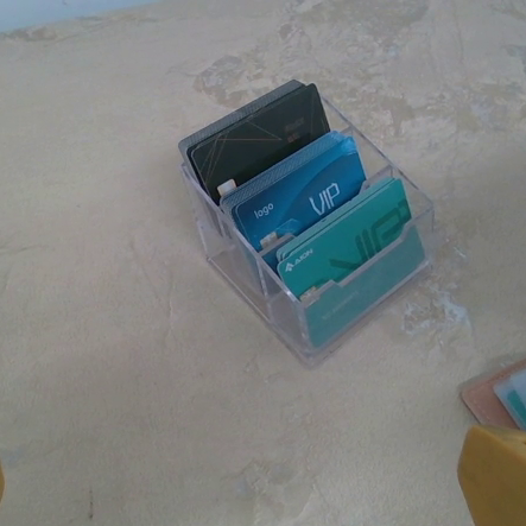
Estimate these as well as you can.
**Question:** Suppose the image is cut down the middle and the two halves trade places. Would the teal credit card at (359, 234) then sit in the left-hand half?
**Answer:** yes

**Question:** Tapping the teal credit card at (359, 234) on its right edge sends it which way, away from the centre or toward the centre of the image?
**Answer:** toward the centre

